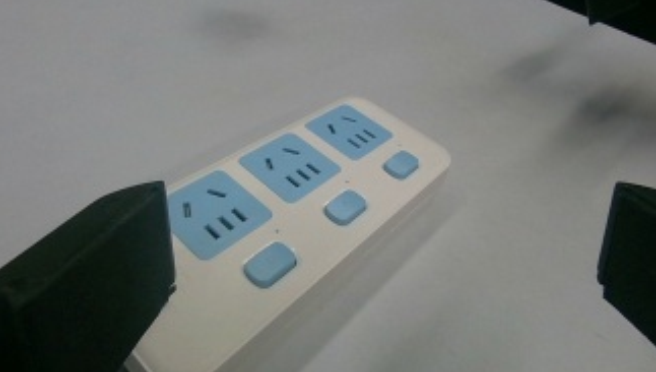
Depth-wise, the surface at column 358, row 246 exceeds the surface at column 234, row 362 by 1.3 in.
As the crow flies, the white power strip located at column 291, row 218 to the surface at column 1, row 255 is 4.6 in.
The surface at column 210, row 153 lies at a distance from the surface at column 92, row 78 of about 3.8 in.
The range from the camera to the white power strip located at column 291, row 218 is 7.0 in.
The camera is separated from the surface at column 92, row 78 by 10.5 in.
Checking the surface at column 210, row 153 against the surface at column 1, row 255, the farther from the camera turns out to be the surface at column 210, row 153.
Measured from the camera, the surface at column 374, row 23 is 15.2 in away.
